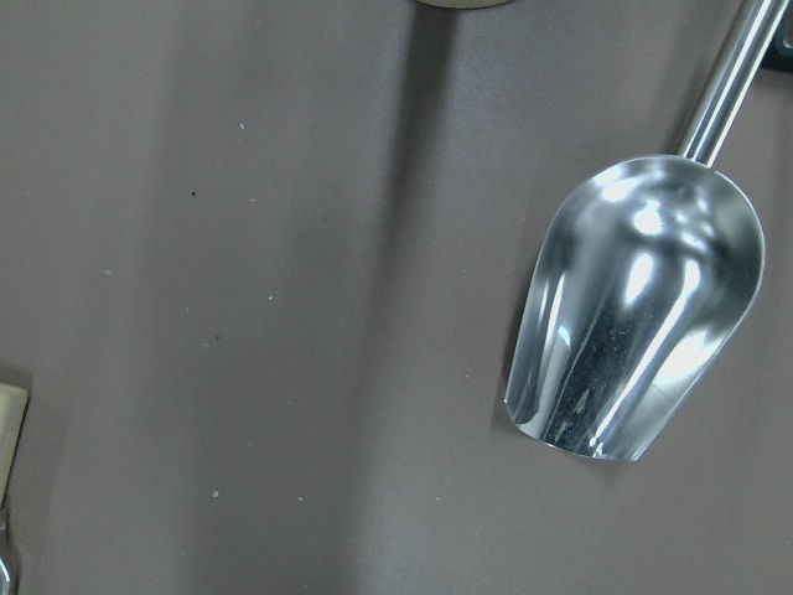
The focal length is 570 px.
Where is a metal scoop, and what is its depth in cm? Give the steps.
Location: (648, 273)
Opposite edges: (598, 174), (756, 289)
Apparent size = √((756 − 598)² + (289 − 174)²) = 195 px
Actual size ≈ 9.0 cm
Distance from the camera = focal length × actual size / apparent size = 570 × 9.0 / 195 = 26.3 cm
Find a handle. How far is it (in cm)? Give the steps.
Location: (741, 52)
Opposite edges: (714, 68), (748, 84)
Apparent size = √((748 − 714)² + (84 − 68)²) = 38 px
Actual size ≈ 1.7 cm
Distance from the camera = focal length × actual size / apparent size = 570 × 1.7 / 38 = 25.5 cm
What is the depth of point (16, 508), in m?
0.29
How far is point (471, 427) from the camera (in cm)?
29.8
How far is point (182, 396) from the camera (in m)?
0.30
